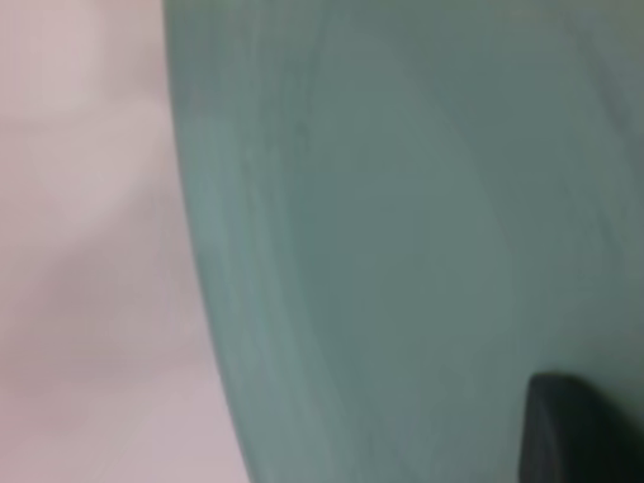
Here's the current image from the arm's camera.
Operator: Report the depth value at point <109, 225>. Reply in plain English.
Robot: The depth is 41.6 cm.
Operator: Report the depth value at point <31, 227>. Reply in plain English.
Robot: The depth is 41.7 cm.
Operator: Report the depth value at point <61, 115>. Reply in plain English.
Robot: The depth is 43.3 cm.
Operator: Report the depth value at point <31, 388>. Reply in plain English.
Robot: The depth is 38.8 cm.
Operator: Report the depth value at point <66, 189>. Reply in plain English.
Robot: The depth is 42.3 cm.
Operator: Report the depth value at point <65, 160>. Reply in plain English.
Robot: The depth is 42.8 cm.
